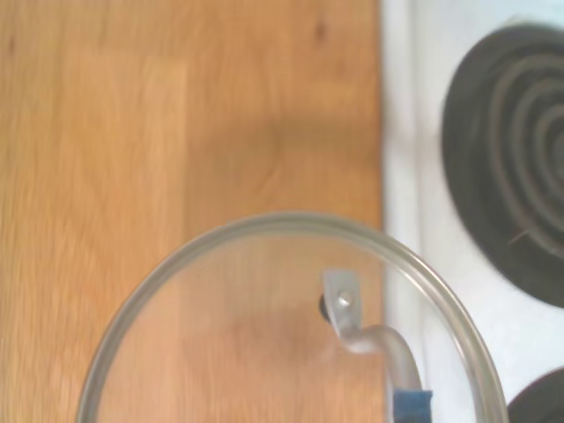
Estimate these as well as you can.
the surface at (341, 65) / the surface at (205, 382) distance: 18 cm
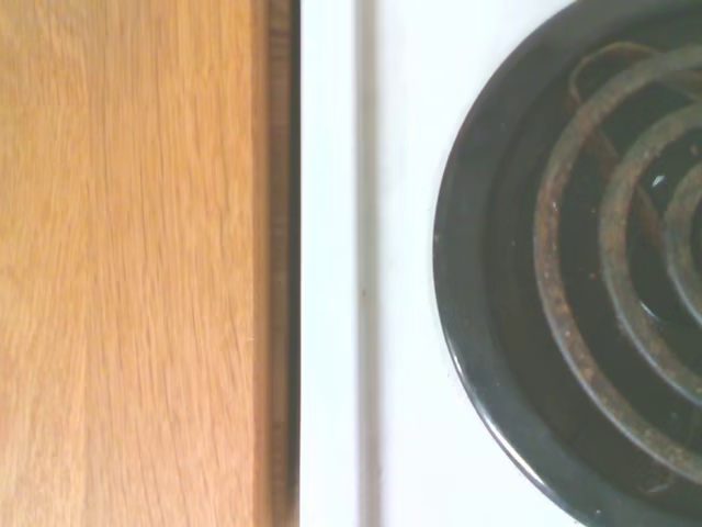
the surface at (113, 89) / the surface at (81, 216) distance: 4 cm
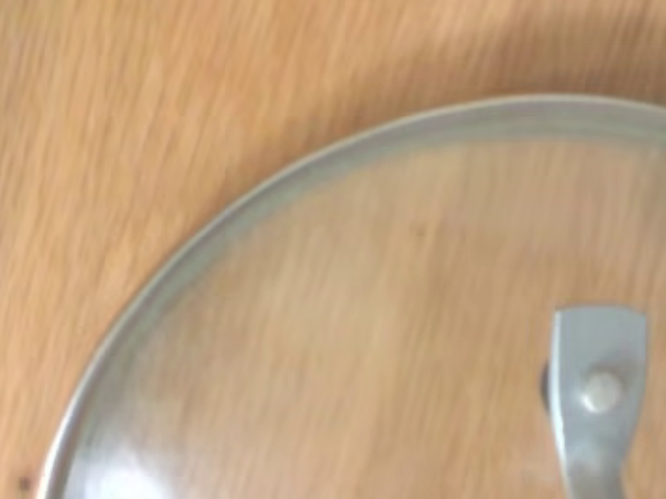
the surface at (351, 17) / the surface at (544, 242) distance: 5 cm
